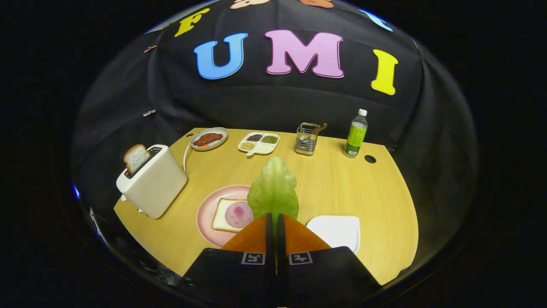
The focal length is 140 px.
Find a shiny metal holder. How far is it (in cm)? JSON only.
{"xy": [307, 139], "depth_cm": 49.7}
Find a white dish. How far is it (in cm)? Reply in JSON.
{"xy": [259, 143], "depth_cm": 59.4}
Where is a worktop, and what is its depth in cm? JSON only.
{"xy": [324, 179], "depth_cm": 42.6}
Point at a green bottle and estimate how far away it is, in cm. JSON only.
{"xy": [356, 134], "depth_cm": 44.5}
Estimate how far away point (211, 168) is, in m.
0.500
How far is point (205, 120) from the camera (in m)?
0.799
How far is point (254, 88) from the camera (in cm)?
61.7
